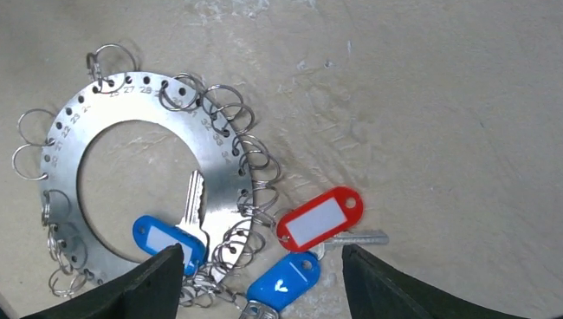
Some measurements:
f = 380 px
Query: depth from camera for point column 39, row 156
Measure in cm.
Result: 23.3 centimetres
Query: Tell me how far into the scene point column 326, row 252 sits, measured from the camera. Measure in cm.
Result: 20.4 centimetres
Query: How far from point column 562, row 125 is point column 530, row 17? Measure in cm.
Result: 5.2 centimetres
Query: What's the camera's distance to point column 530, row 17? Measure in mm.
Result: 177 millimetres
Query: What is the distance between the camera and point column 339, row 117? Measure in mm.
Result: 197 millimetres
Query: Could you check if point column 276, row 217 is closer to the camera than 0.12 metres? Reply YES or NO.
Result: NO
